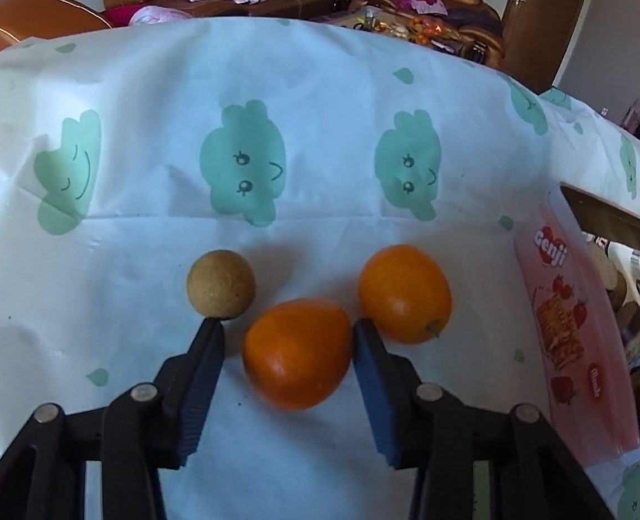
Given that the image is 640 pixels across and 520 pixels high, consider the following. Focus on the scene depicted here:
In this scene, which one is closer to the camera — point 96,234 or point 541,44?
point 96,234

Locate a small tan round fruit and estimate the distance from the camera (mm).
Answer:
(221,283), 113 mm

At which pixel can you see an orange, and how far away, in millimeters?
(297,351), 96 millimeters

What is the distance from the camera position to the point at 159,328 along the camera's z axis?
12.0 cm

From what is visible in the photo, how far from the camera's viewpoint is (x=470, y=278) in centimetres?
16.2

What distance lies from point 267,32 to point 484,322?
0.643ft

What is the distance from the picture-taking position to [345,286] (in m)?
0.15

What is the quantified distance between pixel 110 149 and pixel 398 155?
0.504 feet

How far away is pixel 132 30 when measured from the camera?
0.15 m

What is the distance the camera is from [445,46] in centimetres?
156.7

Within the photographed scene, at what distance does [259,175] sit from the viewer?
0.17 m

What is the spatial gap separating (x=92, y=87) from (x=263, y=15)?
2202 mm

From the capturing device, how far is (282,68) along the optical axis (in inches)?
6.58

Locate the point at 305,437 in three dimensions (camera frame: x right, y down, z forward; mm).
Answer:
(-4, 62, 107)

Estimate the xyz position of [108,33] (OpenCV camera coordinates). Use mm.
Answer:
(-127, -140, 146)

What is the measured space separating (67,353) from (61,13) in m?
1.06

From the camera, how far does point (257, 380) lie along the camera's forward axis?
0.10m

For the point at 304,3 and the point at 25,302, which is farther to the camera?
the point at 304,3
